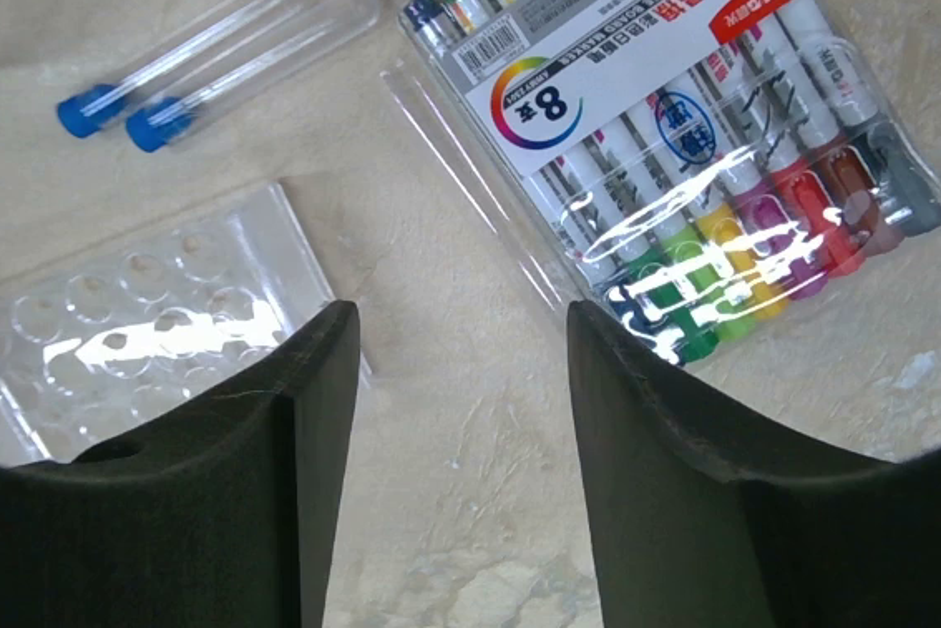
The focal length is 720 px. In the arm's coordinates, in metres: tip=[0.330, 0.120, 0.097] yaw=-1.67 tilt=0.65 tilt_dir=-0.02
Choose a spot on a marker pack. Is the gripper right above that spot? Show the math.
Marker pack: at (644, 103)
Spot straight below the gripper: (481, 225)
Error right in the picture ≈ 0.046 m
Error up in the picture ≈ 0.039 m
Picture right, in the arm's axes = (cos(yaw), sin(yaw)) = (cos(-1.67), sin(-1.67)) = (-0.099, -0.995)
Picture up, in the arm's axes = (-sin(yaw), cos(yaw)) = (0.995, -0.099)
Move = error right × picture right + error up × picture up = 0.046 × (-0.099, -0.995) + 0.039 × (0.995, -0.099) = (0.034, -0.050) m
Target = tip + move = (0.330, 0.120) + (0.034, -0.050) = (0.364, 0.070) m
Distance to move = √(0.034² + (-0.050)²) = 0.060 m
Lined up (within 0.02 m)? 0.060 ≥ 0.02, so no
